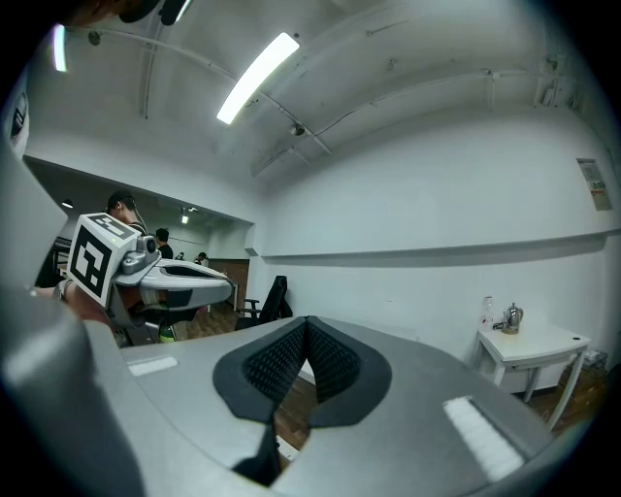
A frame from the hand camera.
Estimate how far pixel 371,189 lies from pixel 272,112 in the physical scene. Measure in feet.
5.6
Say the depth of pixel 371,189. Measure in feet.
5.0
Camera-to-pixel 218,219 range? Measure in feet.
17.8
